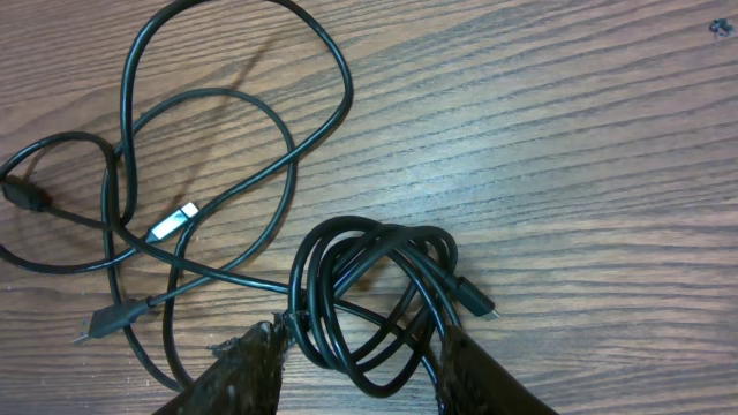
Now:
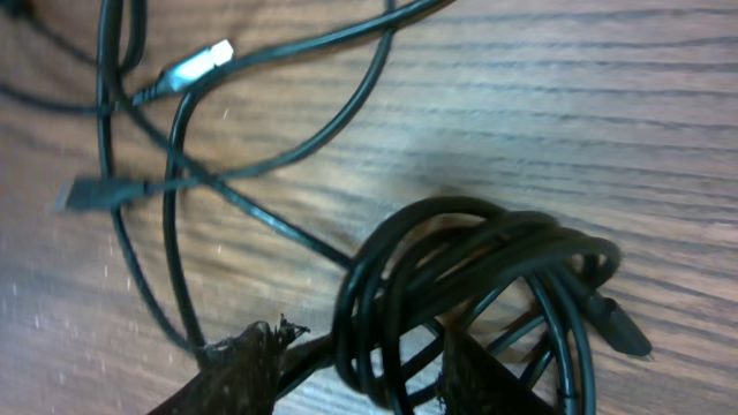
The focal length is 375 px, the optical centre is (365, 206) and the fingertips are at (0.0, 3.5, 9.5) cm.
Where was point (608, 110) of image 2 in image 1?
[434, 173]
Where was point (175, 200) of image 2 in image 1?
[174, 305]
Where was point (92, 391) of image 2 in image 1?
out of view
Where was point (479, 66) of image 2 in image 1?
[352, 166]
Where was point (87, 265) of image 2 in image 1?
[112, 380]
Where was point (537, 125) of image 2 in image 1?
[397, 192]
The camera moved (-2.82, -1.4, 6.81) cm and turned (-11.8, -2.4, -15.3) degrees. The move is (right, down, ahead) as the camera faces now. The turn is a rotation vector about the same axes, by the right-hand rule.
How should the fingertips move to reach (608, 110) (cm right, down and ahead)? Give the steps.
Match in image 1: (434, 173)
Lens distortion: small
Without the rotation = (434, 173) rotated by (11.8, 2.4, 15.3) degrees = (470, 116)
Disparity in x = 470 - 608 = -138 px
Pixels from centre = 470 - 365 = 105 px
Depth = (focal length * move right - pixels from centre * move ahead) / disparity = (375 * (-2.82) - 105 * 6.81) / (-138) = (-1057.5 - 715.05) / (-138) = -1772.55 / (-138) = 12.8 cm
Right of the camera = (x - centre x) * depth / focal length = (608 - 365) * 12.8 / 375 = 8.3 cm
Down from the camera = (y - centre y) * depth / focal length = (110 - 206) * 12.8 / 375 = -3.3 cm
From the fingertips = (right, down, depth) - fingertips = (8.3, -3.3, 12.8) - (0.0, 3.5, 9.5) = (8.3, -6.8, 3.3) cm
Between the fingers? no
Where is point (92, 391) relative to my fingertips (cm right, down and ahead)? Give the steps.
Match in image 1: out of view, so can't triangulate
Depth by eye ≈ 17.2 cm
Right of the camera ≈ -12.7 cm
Down from the camera ≈ 8.6 cm
From the fingertips = (right, down, depth) - fingertips = (-12.7, 8.6, 17.2) - (0.0, 3.5, 9.5) = (-12.7, 5.1, 7.7) cm
Between the fingers? no
